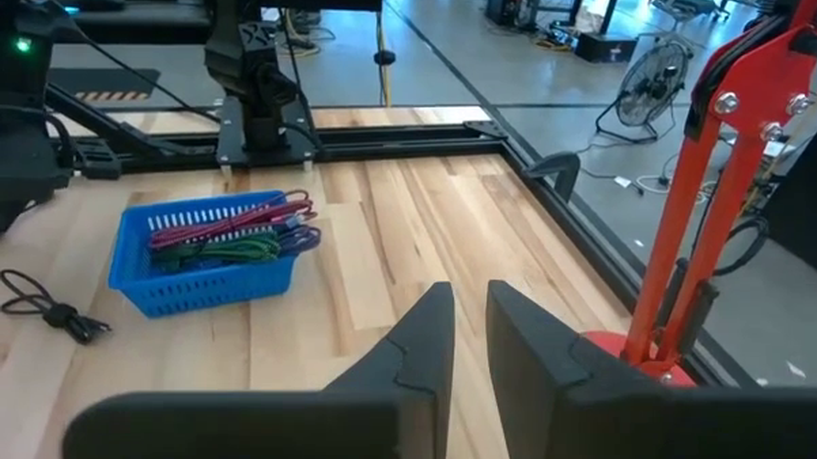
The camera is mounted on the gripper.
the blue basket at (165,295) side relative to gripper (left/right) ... left
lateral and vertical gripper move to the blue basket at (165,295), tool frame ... 0.243 m to the left, 0.137 m down
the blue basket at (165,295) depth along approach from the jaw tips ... 0.238 m
